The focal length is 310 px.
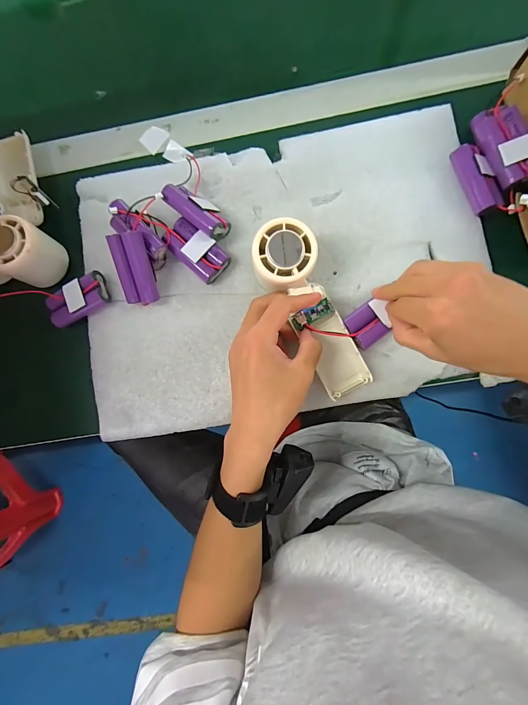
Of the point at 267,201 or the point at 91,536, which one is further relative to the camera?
the point at 91,536

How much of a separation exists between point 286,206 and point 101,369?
0.256 metres

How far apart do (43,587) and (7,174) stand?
4.123 ft

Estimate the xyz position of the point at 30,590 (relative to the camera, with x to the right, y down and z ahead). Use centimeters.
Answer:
(-76.0, 77.6, 100.7)

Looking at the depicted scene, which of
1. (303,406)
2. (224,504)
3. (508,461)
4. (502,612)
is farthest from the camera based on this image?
(508,461)

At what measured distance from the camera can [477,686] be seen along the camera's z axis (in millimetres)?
152

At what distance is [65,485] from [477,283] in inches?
51.08

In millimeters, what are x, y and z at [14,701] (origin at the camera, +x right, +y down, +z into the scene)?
(-825, 1153, 1021)

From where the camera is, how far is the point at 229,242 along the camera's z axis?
0.321 metres

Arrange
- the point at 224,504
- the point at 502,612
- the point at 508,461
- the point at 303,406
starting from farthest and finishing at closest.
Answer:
the point at 508,461 → the point at 303,406 → the point at 224,504 → the point at 502,612

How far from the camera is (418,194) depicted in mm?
310

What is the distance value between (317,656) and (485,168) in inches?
16.70

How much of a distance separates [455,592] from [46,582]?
1308mm

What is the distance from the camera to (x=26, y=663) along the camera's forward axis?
103.5cm

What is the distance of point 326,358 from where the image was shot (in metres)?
0.292

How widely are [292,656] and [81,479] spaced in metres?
1.134

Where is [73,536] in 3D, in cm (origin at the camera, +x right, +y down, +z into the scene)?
(-63.1, 61.1, 102.4)

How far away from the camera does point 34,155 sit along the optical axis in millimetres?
345

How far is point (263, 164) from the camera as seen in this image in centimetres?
32.4

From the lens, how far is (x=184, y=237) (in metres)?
0.308

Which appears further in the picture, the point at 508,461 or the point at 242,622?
the point at 508,461

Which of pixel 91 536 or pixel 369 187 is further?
pixel 91 536

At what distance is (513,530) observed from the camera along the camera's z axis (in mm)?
255
